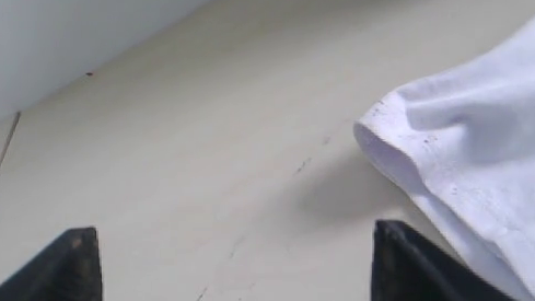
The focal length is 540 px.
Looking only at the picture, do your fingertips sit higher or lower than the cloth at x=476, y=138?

lower

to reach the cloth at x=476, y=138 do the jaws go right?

yes

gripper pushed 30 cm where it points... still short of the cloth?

no

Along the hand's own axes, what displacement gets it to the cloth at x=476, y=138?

14.3 cm right; 5.0 cm down; 19.2 cm forward

